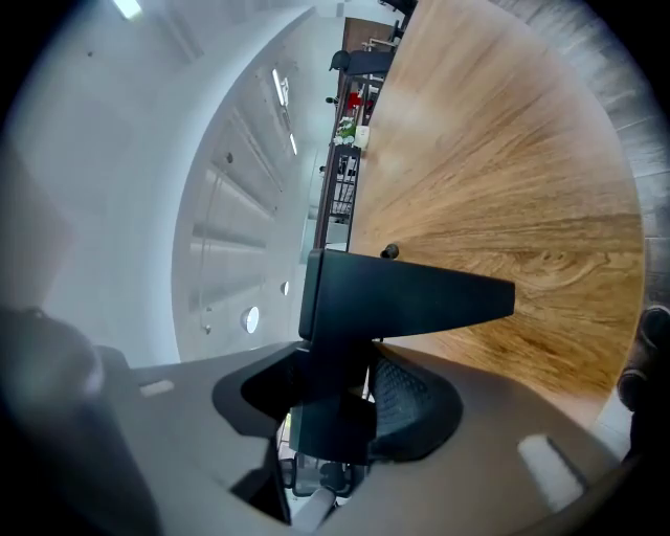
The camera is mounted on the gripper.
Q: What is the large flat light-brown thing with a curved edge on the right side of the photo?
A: a wooden table top
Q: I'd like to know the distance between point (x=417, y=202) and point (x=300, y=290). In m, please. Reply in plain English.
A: The straight-line distance between point (x=417, y=202) and point (x=300, y=290) is 6.62 m.
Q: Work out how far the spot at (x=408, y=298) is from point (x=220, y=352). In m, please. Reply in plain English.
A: The direct distance between the spot at (x=408, y=298) and point (x=220, y=352) works out to 5.15 m.
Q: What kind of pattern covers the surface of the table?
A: wood grain
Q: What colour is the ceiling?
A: The ceiling is white.
